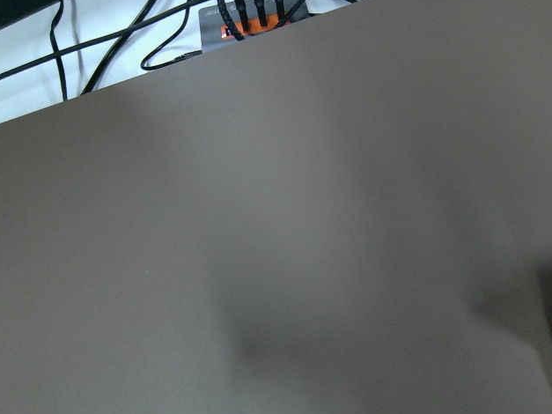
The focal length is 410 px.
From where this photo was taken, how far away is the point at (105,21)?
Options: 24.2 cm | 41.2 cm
41.2 cm

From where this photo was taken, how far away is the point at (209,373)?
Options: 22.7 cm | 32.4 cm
22.7 cm

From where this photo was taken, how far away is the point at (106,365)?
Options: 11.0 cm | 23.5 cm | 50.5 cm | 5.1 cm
23.5 cm

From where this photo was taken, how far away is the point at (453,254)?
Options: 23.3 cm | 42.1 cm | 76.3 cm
23.3 cm

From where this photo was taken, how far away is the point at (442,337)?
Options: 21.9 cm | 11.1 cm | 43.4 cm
21.9 cm

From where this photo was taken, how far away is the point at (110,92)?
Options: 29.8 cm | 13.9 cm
29.8 cm

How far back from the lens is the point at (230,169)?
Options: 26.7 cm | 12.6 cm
26.7 cm

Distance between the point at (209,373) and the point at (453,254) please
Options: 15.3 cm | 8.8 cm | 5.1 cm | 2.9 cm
15.3 cm

